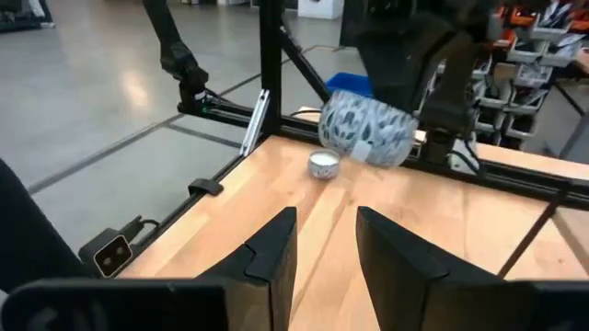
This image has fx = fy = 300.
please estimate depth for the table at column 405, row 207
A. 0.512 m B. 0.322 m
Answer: A.
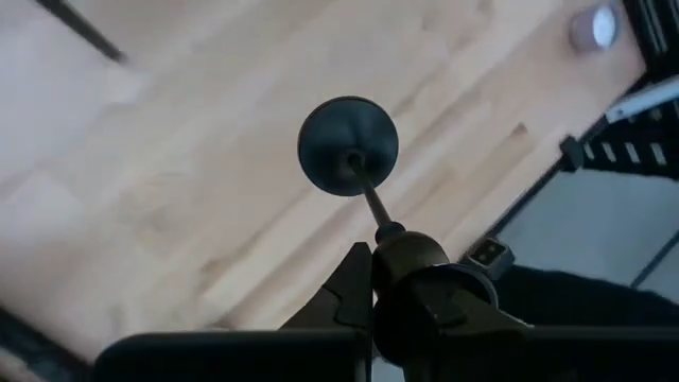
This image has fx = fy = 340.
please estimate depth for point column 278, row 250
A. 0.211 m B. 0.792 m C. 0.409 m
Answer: C.
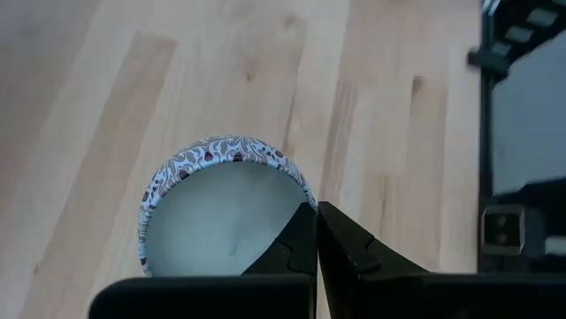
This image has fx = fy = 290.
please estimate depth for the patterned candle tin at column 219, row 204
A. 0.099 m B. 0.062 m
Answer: A.
